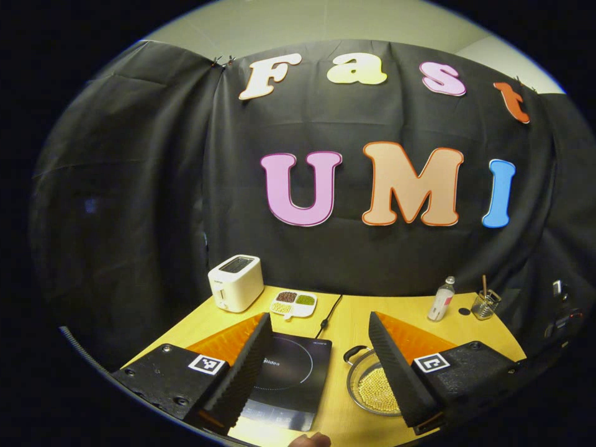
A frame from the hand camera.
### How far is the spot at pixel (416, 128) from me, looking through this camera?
Approximately 0.494 m

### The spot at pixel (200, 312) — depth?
Approximately 0.577 m

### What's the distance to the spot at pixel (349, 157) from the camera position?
Approximately 0.595 m

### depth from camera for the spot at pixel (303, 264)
Approximately 0.738 m

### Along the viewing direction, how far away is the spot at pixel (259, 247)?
Approximately 0.782 m

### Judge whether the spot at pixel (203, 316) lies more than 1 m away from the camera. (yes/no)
No

